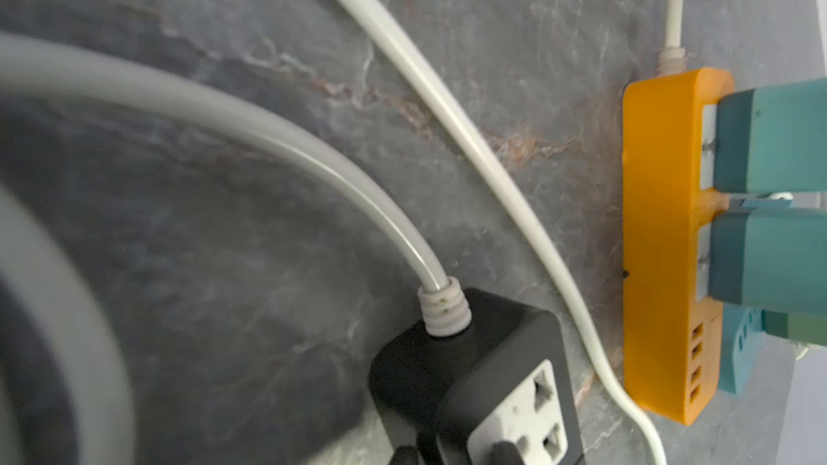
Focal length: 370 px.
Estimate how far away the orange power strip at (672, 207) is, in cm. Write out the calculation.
Physical size: about 15.2 cm
Endpoints: (662, 415), (679, 74)
Size in pixels = sqrt((679 - 662)^2 + (415 - 74)^2) = 341 px
Depth = focal length * physical size / size in pixels = 370 * 15.2 / 341 = 16.5 cm
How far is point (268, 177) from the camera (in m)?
0.08
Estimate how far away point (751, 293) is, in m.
0.17
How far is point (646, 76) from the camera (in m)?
0.19
